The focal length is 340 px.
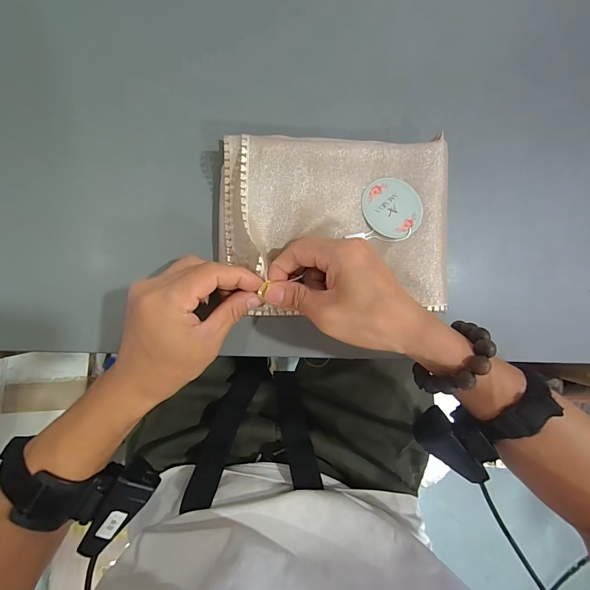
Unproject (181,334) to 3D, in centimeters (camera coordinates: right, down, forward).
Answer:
(-8.1, 2.8, 24.2)

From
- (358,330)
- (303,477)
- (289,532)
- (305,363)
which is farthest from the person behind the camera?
(305,363)

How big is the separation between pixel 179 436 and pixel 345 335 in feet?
0.903

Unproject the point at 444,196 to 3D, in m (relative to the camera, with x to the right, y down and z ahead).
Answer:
(0.141, -0.093, 0.322)

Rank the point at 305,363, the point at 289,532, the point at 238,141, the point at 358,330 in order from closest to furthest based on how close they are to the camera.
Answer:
1. the point at 358,330
2. the point at 238,141
3. the point at 289,532
4. the point at 305,363

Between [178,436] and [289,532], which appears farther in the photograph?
[178,436]

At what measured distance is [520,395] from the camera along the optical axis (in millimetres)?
249

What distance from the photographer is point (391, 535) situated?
30.3 cm

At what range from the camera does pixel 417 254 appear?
31.7 cm

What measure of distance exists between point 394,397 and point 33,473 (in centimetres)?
35.1

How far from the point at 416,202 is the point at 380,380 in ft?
0.705

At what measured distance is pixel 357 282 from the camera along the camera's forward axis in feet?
0.804

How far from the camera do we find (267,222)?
29.5cm

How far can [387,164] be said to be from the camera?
12.38 inches

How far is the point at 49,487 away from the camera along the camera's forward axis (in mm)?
234

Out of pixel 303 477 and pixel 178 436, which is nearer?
pixel 303 477

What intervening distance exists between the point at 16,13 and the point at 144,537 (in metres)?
0.492

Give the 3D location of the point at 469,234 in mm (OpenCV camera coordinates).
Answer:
(260, -91, 505)

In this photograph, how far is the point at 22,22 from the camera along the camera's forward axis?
299 millimetres

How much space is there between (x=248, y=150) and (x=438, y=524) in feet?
4.058

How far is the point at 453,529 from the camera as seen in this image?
3.381 feet

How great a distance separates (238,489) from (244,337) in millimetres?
172

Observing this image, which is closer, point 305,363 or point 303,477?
point 303,477
